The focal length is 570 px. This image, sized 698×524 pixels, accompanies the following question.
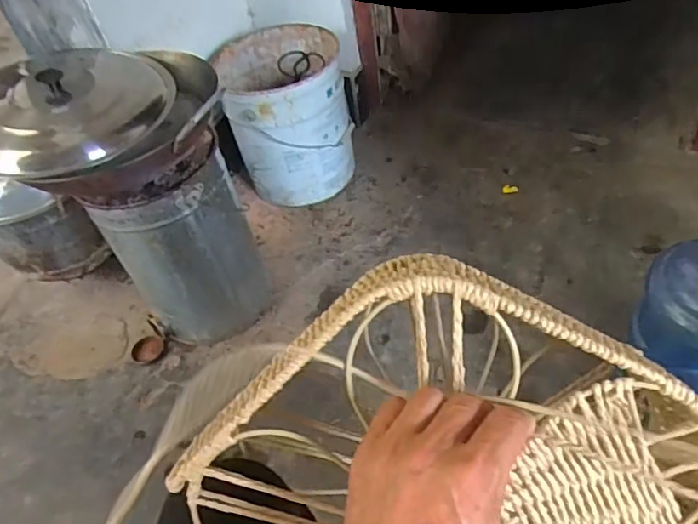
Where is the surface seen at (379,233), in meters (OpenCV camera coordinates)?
(0.067, -0.064, 1.265)

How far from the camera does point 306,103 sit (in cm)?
116.9

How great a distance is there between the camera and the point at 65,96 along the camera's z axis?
85.8cm

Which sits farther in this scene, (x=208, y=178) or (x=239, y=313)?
(x=239, y=313)

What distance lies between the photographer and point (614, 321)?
101.6 centimetres

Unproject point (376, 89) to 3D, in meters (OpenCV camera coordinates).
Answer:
(0.073, -0.457, 1.502)

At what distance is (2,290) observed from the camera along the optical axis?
1.322m

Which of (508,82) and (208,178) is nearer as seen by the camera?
(208,178)

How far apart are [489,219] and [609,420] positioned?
910 millimetres

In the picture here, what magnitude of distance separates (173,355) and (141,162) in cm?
46.5

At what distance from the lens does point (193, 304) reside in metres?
1.067

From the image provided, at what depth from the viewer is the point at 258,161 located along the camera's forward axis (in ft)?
4.261

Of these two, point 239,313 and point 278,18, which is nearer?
point 239,313

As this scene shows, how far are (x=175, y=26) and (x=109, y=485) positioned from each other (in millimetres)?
918

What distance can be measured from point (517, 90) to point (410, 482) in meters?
1.614

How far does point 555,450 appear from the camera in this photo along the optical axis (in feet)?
1.193

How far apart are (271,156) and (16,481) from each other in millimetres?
791

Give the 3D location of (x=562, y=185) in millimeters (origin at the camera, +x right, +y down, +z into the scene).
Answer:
(482, -172, 1282)

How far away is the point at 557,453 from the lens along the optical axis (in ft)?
1.194

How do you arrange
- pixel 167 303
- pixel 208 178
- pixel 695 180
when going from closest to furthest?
pixel 208 178, pixel 167 303, pixel 695 180

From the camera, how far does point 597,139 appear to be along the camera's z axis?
1359mm

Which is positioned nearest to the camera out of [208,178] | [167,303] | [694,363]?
[694,363]

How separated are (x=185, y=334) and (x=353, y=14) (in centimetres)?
84.1
